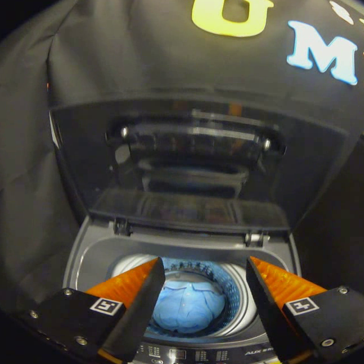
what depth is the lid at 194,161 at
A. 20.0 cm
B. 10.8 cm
A
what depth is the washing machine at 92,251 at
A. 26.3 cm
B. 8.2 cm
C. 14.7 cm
A
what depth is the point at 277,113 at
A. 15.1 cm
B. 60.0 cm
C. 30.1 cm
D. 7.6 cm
A
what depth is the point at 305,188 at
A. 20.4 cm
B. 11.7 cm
A
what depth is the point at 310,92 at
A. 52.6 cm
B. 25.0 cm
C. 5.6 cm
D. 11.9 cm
A
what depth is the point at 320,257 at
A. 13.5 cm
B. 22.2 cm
B
